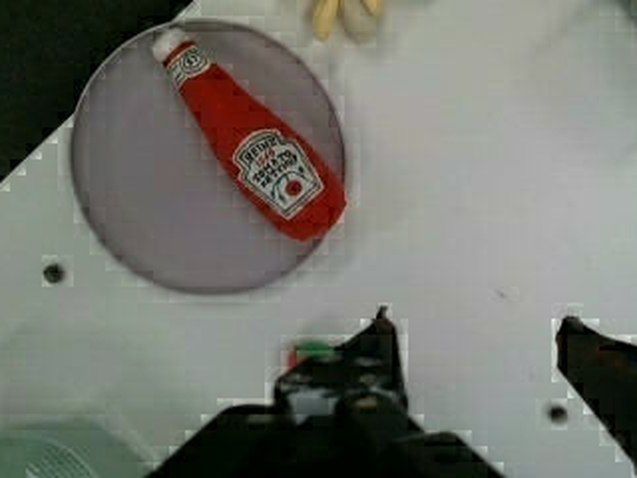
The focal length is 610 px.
What's the camera depth reading for the plate @ (130, 200) (centimetres)? A rough figure will do. -> It's about 53 centimetres away.
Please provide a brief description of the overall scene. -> A red object shaped like a ketchup bottle, with a white cap and a Heinz label, lies on a round greyish-lilac plate on a white surface. Dark gripper jaws extend into view from the bottom and right edges, with a small red and green object partly hidden behind one of them. A pale green translucent item is partly visible at the lower left, and some pale yellow shapes appear at the top edge.
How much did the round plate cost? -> The photo cannot show its price.
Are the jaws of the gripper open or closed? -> Open
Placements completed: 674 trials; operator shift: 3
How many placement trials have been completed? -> A total of 674 trials have been completed.
Need to know if point (156, 311) is further from the camera than the ketchup @ (249, 150). -> Yes.
